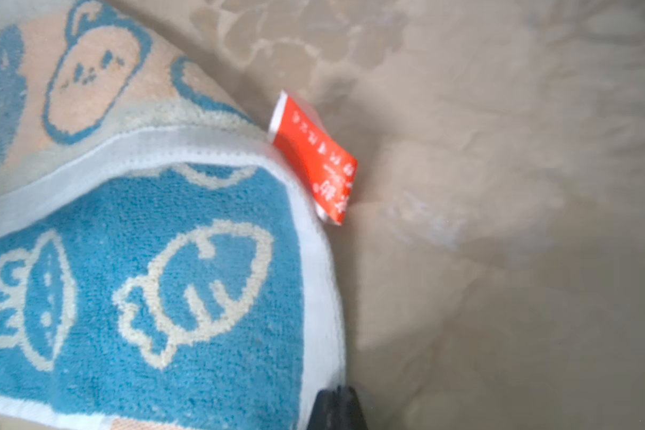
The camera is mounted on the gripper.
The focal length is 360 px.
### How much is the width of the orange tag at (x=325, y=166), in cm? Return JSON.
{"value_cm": 1.3}

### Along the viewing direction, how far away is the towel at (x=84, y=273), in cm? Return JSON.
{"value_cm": 13.3}

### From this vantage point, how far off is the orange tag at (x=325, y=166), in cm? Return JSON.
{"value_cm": 9.8}

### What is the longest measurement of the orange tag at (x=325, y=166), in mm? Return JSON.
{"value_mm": 32}

